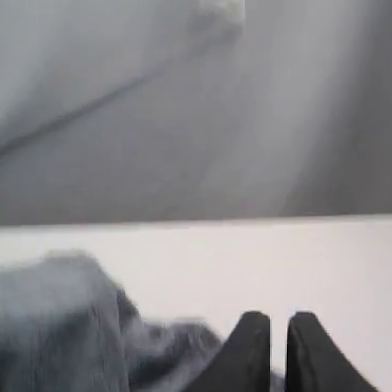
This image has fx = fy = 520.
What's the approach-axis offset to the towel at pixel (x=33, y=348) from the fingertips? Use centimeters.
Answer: 21.0 centimeters.
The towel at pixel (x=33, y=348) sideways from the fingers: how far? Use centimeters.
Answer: Left 16.4 centimeters.
